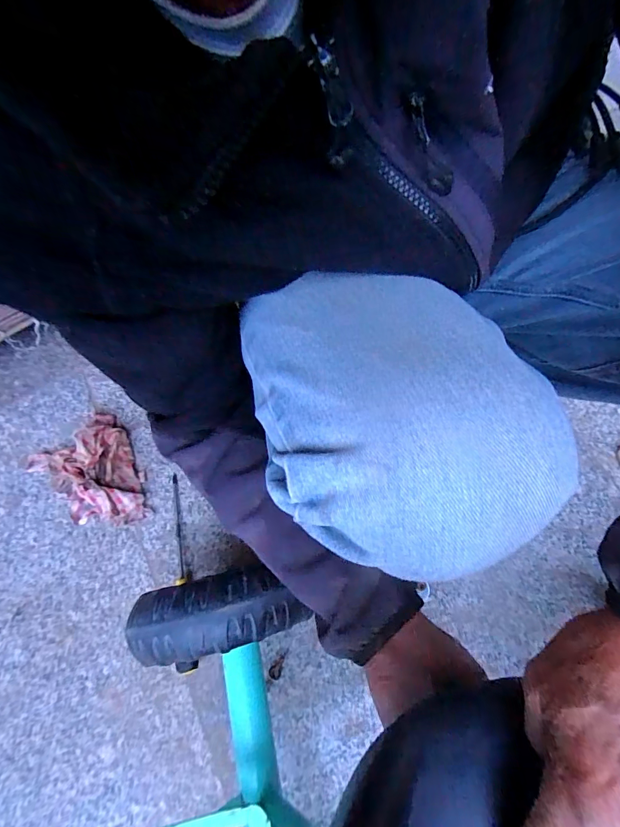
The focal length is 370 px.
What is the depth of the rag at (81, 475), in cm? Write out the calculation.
Edges: (81, 426), (144, 518)
True size ≈ 16.0 cm
Size in pixels = √((144 − 81)² + (518 − 426)²) = 112 px
Depth = focal length × true size ÷ size in pixels = 370 × 16.0 ÷ 112 = 52.9 cm
